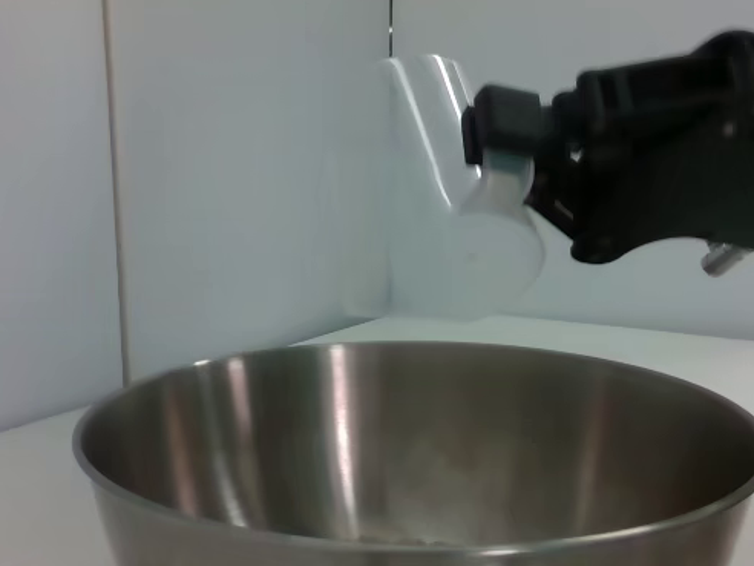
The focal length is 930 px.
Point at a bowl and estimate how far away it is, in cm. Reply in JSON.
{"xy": [391, 517], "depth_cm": 39.4}
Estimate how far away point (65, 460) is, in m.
0.550
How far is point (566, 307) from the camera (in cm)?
92.3
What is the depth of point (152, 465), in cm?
34.5
